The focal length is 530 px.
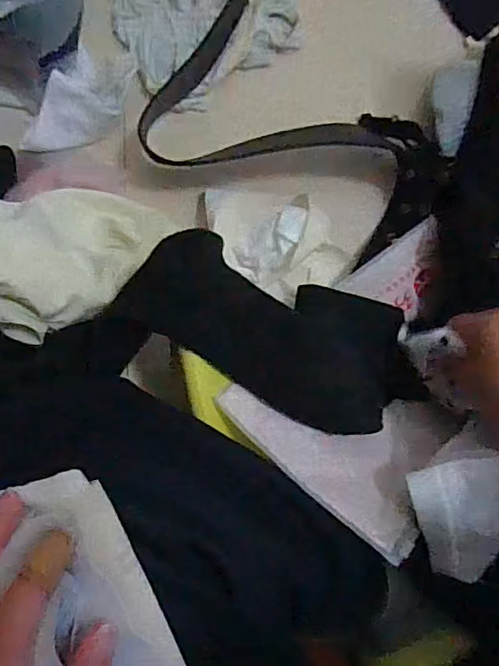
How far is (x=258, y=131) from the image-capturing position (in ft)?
1.61

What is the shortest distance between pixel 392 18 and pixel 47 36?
0.945 ft

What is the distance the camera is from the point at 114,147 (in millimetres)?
476

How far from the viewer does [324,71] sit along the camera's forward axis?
0.49 m

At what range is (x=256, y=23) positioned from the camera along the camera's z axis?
469mm

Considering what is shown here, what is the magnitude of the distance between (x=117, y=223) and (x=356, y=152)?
0.713 feet

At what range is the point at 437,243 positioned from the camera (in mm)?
442

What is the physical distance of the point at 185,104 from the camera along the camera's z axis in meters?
0.47

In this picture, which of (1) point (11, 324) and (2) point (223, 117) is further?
(2) point (223, 117)

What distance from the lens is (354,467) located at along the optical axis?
1.253 ft

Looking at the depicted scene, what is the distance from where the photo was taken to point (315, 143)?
1.628ft

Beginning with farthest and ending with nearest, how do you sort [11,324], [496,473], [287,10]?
1. [287,10]
2. [11,324]
3. [496,473]

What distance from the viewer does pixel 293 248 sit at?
1.430 feet

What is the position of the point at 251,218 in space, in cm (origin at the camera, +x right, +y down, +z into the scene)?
(0.0, -9.3, 45.2)

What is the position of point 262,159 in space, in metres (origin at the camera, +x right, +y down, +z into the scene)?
(0.010, -0.153, 0.497)

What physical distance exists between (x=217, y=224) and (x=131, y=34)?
0.18 metres

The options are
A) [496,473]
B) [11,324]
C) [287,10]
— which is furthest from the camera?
[287,10]

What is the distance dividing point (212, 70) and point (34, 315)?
0.25 meters

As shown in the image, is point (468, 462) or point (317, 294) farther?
point (317, 294)

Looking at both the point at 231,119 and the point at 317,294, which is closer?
the point at 317,294

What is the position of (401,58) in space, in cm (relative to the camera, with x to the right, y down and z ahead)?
(12.7, -22.9, 48.7)

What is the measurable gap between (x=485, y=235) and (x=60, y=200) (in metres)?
0.33

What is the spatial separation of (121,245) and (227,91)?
0.16m
